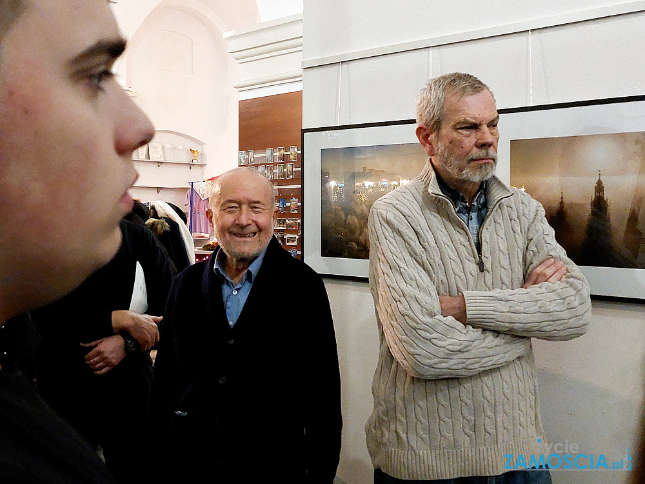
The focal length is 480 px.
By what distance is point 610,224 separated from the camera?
6.75 feet

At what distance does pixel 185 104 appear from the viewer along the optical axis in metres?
9.72

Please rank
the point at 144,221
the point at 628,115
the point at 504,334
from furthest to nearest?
the point at 144,221, the point at 628,115, the point at 504,334

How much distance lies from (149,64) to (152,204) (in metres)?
6.52

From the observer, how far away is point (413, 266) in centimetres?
165

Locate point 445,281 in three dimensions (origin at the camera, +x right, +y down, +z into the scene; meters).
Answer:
(0.42, 0.14, 1.66)

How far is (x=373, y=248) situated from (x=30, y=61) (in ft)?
4.90

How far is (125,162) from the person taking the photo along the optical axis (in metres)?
0.41

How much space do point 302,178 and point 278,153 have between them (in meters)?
1.71

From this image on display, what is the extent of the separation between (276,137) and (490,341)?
3383 mm

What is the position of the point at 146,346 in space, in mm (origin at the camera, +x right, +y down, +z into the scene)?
(-813, 480, 2227)

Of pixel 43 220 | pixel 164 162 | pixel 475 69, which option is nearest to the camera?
pixel 43 220

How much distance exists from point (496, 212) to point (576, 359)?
0.91 m

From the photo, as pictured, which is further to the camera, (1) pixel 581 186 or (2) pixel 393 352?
(1) pixel 581 186

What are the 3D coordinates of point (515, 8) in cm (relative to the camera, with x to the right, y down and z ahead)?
(92, -111, 230)

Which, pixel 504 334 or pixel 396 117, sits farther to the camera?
pixel 396 117

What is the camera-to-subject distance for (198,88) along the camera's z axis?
389 inches

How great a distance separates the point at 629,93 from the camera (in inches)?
79.8

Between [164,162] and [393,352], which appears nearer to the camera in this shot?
[393,352]

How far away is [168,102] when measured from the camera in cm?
948

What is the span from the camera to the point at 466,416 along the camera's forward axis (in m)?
1.60

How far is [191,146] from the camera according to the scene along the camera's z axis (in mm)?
9906

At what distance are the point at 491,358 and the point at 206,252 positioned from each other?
6.25m
